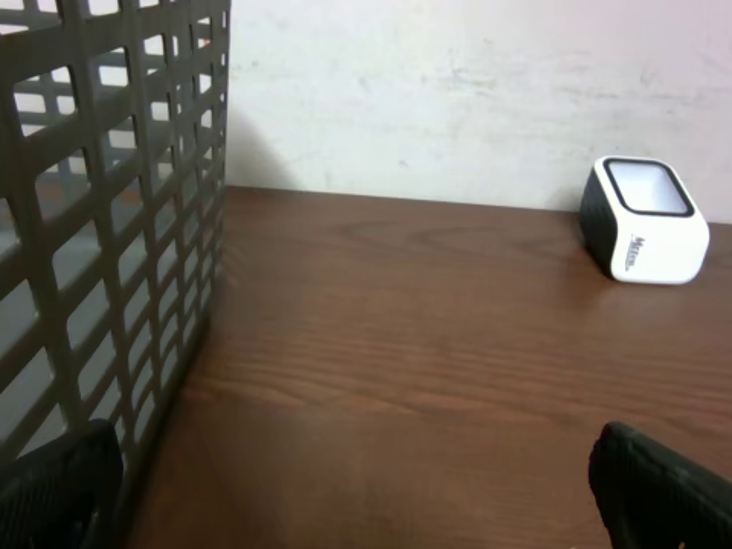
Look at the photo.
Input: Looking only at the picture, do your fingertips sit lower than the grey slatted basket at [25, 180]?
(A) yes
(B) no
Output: (A) yes
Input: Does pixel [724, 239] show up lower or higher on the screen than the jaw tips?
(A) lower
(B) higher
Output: (B) higher
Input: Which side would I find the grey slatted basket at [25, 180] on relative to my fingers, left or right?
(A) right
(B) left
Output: (B) left
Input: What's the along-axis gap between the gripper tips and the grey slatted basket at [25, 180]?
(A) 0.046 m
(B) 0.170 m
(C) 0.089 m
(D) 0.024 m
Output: (A) 0.046 m
